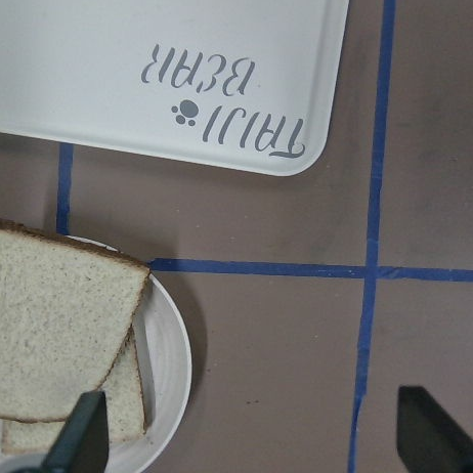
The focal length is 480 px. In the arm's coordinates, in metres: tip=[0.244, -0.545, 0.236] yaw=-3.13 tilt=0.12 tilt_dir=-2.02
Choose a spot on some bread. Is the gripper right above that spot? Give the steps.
Bread: pixel (55, 301)
Spot straight below the gripper: (216, 300)
Offset right in the picture ≈ -0.109 m
Offset up in the picture ≈ 0.011 m
Picture right, in the arm's axes = (cos(yaw), sin(yaw)) = (cos(-3.13), sin(-3.13)) = (-1.000, -0.012)
Picture up, in the arm's axes = (-sin(yaw), cos(yaw)) = (0.012, -1.000)
Move = offset right · picture right + offset up · picture up = -0.109 · (-1.000, -0.012) + 0.011 · (0.012, -1.000) = (0.109, -0.010) m
Goal = tip + move = (0.244, -0.545) + (0.109, -0.010) = (0.353, -0.555) m
Distance to move = √(0.109² + (-0.010)²) = 0.109 m
Lined up (within 0.02 m)? 0.109 ≥ 0.02, so no
